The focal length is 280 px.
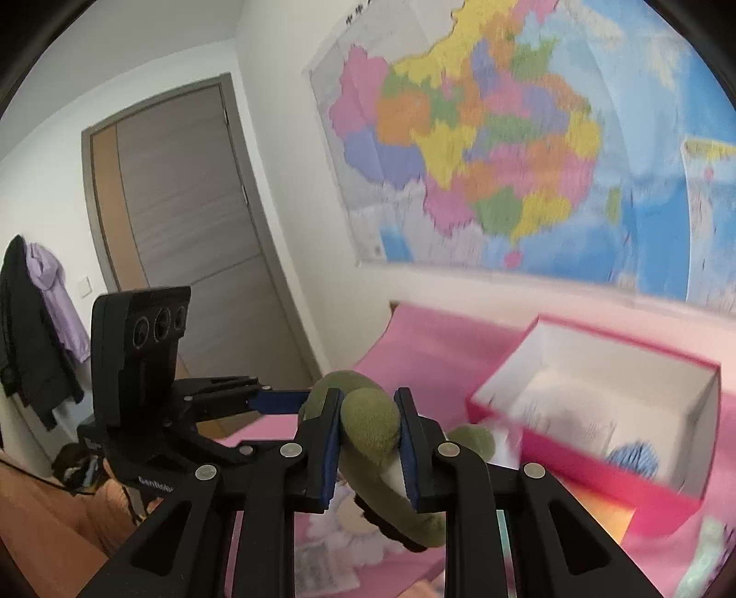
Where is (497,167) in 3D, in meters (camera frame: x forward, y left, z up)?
(0.331, -0.180, 0.221)

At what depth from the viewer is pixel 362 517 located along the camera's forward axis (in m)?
0.27

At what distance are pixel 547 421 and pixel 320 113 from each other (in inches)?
33.55

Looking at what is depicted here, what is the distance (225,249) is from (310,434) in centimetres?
139.8

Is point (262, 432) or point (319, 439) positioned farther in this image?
point (262, 432)

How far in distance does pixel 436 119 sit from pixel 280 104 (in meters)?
0.77

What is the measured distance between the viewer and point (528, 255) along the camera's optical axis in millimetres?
358

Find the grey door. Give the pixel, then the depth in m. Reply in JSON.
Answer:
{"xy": [184, 221], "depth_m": 1.093}

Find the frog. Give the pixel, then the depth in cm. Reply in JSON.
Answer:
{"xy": [368, 423], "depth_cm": 9.5}

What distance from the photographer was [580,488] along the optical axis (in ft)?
0.54

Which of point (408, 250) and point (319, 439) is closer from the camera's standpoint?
point (319, 439)

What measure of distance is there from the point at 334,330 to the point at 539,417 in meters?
1.04

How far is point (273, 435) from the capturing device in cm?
43.2

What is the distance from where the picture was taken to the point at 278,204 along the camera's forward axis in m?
1.23

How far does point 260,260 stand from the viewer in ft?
4.37

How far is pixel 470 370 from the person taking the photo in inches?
18.31

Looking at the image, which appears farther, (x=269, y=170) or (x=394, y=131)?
(x=269, y=170)

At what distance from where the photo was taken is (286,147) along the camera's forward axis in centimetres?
89.6

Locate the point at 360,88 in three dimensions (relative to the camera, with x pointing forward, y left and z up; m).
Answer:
(0.456, 0.021, 0.503)
